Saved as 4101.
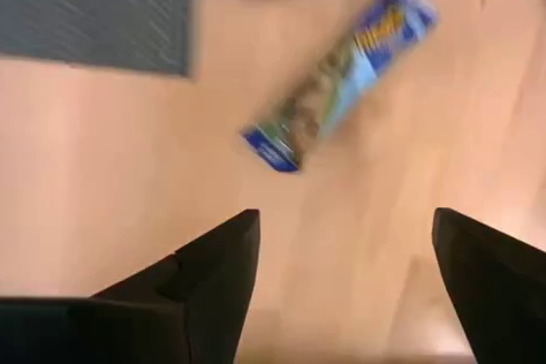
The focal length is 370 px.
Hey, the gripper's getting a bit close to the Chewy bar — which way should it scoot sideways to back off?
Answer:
Left
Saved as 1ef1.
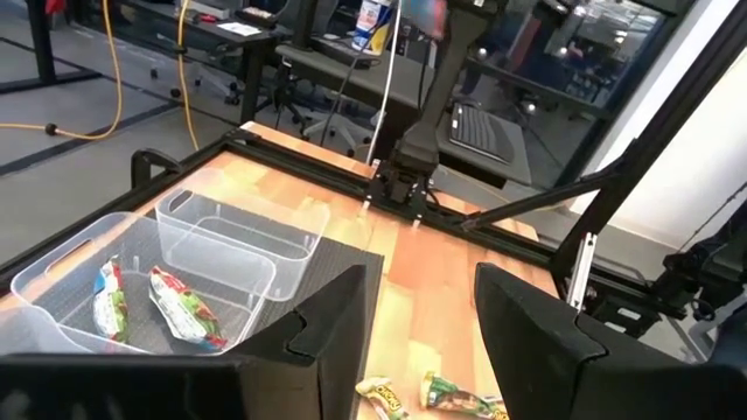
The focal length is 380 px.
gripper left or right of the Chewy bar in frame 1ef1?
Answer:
Right
